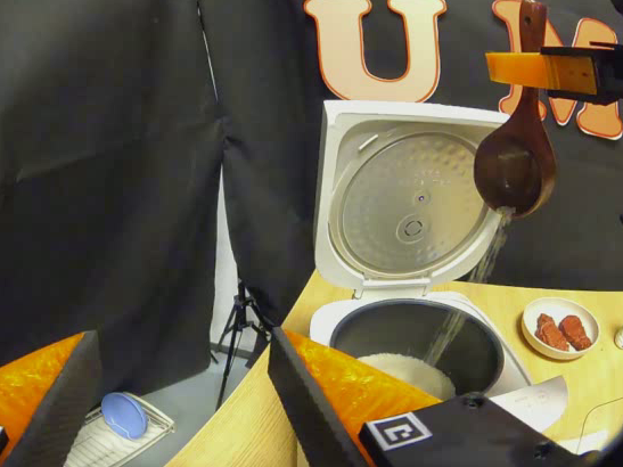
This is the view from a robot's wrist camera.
Q: Find the depth of the surface at 349,445.
A: roughly 0.08 m
Q: The surface at 247,62 further away than the surface at 311,226? Return a boolean.
A: false
Q: From the camera, how far is the surface at 214,132?
A: roughly 0.96 m
Q: The surface at 198,39 is how far from the camera?
A: roughly 0.84 m
